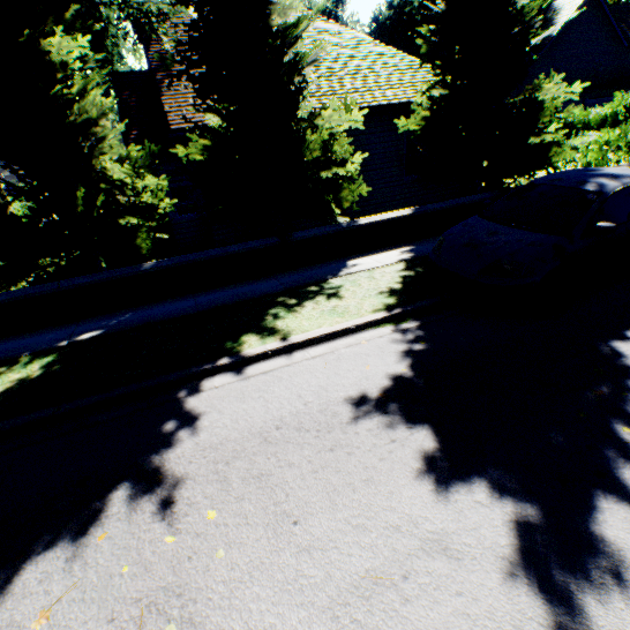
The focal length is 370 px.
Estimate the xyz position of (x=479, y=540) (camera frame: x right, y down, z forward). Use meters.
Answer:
(1.18, 1.62, 2.72)

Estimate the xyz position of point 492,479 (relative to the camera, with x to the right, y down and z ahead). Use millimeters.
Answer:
(1473, 1373, 3154)

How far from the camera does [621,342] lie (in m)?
4.73

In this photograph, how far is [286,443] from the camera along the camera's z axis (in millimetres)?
3765

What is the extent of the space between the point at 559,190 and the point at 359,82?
8933 mm

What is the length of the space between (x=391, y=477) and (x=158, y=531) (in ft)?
6.59

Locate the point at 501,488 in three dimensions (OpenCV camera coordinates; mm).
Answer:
(1507, 1410, 3070)

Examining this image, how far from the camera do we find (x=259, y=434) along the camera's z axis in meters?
3.93

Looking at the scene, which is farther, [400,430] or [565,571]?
[400,430]

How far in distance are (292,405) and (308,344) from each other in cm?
136

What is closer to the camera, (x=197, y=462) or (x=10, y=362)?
(x=197, y=462)

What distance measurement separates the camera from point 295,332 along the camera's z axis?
567 centimetres

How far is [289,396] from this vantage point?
447 cm

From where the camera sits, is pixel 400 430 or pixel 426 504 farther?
pixel 400 430

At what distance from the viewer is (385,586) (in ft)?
8.21

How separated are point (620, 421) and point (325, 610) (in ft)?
10.4

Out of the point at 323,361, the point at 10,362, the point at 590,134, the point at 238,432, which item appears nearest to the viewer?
the point at 238,432

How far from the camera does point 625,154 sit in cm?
1259

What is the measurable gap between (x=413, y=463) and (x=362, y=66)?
13.8m

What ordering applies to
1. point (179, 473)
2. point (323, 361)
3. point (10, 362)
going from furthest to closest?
1. point (10, 362)
2. point (323, 361)
3. point (179, 473)

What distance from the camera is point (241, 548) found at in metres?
2.83

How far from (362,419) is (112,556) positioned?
2491mm

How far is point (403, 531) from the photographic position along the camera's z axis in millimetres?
2828
